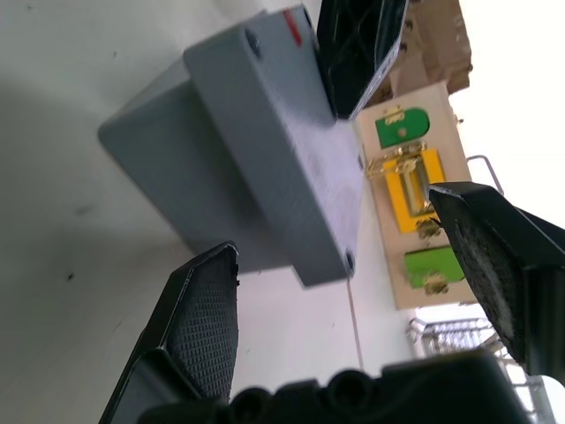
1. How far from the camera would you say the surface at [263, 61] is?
Approximately 8.0 cm.
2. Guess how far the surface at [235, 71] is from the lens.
Approximately 7.7 cm.
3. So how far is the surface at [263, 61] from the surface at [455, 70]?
Approximately 62.4 cm.
